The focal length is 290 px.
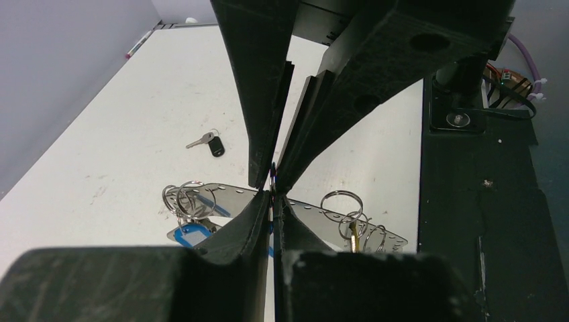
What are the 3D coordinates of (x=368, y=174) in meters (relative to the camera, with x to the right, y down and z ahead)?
(0.118, 0.014, 0.400)

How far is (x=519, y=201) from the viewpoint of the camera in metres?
0.333

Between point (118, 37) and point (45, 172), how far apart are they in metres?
0.415

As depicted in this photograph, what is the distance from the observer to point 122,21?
0.770m

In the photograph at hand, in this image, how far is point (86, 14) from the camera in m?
0.678

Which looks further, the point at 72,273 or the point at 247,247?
the point at 247,247

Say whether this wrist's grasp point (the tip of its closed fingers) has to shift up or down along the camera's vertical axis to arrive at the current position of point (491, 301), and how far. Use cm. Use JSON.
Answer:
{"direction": "down", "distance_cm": 11.8}

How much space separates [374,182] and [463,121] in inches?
6.36

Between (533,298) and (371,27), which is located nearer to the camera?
(371,27)

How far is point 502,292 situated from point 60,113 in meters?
0.849

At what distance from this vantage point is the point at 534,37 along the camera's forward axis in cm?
48.9

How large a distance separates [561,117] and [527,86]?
0.223 feet

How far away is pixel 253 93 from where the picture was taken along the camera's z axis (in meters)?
0.098

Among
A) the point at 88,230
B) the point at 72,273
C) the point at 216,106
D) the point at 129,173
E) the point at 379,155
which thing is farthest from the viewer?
the point at 216,106

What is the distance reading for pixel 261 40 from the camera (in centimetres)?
7.7

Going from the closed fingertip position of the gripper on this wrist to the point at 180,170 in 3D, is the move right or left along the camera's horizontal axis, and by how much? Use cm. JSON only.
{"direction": "left", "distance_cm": 16.4}

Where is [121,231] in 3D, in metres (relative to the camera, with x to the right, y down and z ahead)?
(-0.240, 0.100, 0.430)

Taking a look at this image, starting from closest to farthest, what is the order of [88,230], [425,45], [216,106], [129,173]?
[425,45], [88,230], [129,173], [216,106]

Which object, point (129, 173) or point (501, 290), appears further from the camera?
point (129, 173)

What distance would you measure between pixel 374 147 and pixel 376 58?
37.0 centimetres

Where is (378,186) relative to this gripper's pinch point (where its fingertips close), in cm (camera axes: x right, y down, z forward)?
(13.2, 1.3, 23.6)

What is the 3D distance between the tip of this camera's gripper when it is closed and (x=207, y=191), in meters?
0.037

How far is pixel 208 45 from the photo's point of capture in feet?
2.314

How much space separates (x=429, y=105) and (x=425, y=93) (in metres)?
0.028

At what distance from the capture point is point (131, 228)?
1.410ft

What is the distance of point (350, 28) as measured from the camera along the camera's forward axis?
86 millimetres

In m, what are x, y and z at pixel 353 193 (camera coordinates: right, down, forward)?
(0.094, 0.038, 0.387)
